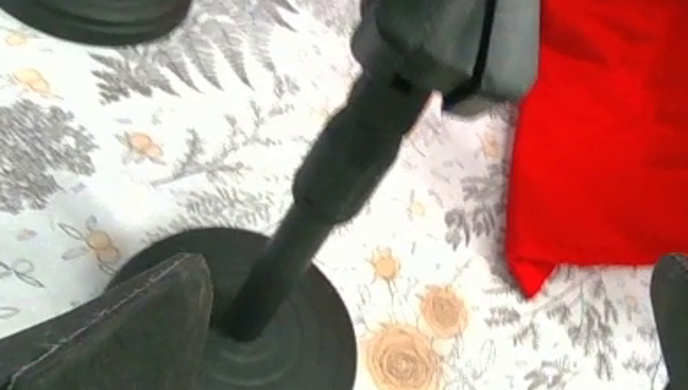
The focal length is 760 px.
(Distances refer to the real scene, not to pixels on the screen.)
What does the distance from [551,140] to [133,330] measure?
432 mm

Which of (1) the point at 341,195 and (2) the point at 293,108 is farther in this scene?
(2) the point at 293,108

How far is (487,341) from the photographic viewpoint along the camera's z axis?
1.277ft

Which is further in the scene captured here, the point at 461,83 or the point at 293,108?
the point at 293,108

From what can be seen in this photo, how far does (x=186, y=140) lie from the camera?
1.285 feet

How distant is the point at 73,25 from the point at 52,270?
13.7 cm

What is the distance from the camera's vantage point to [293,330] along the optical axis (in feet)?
1.072

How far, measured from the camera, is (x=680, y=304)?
12.6 cm

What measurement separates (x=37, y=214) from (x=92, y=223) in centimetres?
2.1

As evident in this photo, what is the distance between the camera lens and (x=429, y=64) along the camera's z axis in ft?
0.522

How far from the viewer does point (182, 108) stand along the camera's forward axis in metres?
0.403

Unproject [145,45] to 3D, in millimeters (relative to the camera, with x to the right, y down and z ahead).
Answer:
(-105, -81, 421)

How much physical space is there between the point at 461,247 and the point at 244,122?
13.7 centimetres

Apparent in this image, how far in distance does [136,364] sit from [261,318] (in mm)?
185

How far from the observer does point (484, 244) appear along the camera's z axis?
0.430m

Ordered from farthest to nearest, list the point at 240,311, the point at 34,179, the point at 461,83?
the point at 34,179, the point at 240,311, the point at 461,83

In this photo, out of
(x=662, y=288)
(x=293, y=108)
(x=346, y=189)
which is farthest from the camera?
(x=293, y=108)

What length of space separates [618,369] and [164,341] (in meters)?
0.346

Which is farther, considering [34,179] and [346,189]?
[34,179]

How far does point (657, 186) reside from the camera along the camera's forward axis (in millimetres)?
512

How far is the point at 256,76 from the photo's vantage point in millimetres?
440

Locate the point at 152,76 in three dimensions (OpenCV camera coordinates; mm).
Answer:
(-98, -62, 409)

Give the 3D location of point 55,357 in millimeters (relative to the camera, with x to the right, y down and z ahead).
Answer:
(-34, 19, 96)
